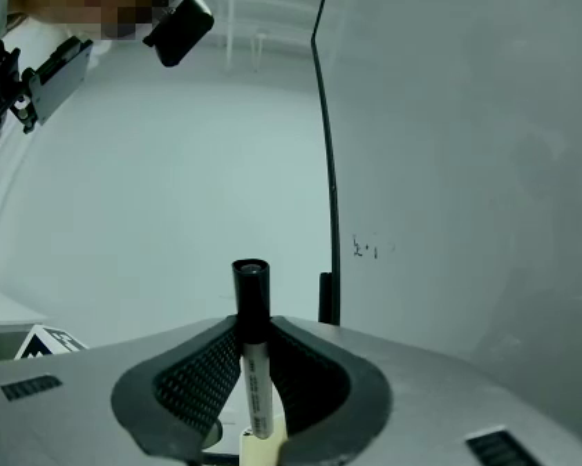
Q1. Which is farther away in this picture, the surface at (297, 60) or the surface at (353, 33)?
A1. The surface at (297, 60)

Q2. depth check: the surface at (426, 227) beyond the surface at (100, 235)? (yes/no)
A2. No

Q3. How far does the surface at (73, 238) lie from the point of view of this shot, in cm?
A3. ~89.8cm

